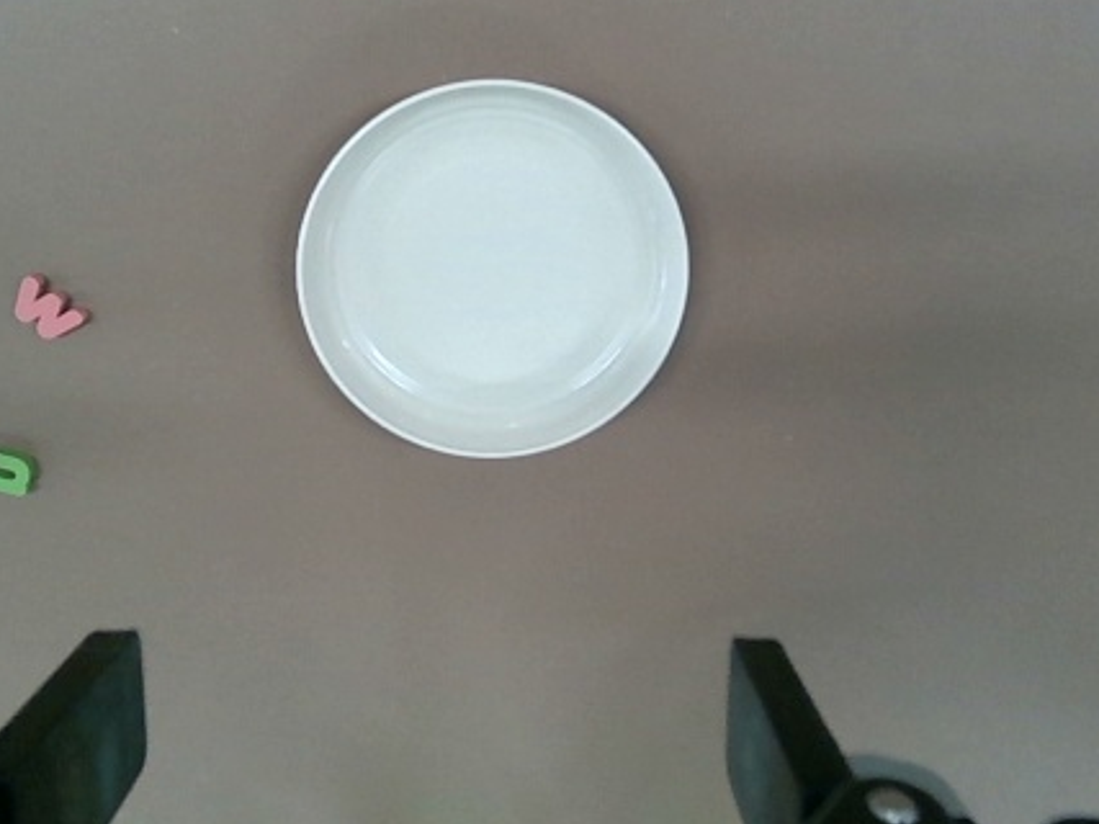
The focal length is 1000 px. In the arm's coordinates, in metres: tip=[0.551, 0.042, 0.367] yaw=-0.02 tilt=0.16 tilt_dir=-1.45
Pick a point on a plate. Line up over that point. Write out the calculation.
Plate: pixel (490, 240)
Spot straight below the gripper: (466, 224)
Gap right in the image: about 0.011 m
Gap up in the image: about -0.009 m
Image right, in the arm's axes = (cos(yaw), sin(yaw)) = (cos(-0.02), sin(-0.02)) = (1.000, -0.020)
Image up, in the arm's axes = (-sin(yaw), cos(yaw)) = (0.020, 1.000)
Move = gap right * image right + gap up * image up = 0.011 * (1.000, -0.020) + (-0.009) * (0.020, 1.000) = (0.011, -0.009) m
New position = tip + move = (0.551, 0.042) + (0.011, -0.009) = (0.562, 0.033) m
Distance to move = sqrt(0.011^2 + (-0.009)^2) = 0.014 m
Lined up before moving (within 0.02 m)? 0.014 < 0.02, so yes
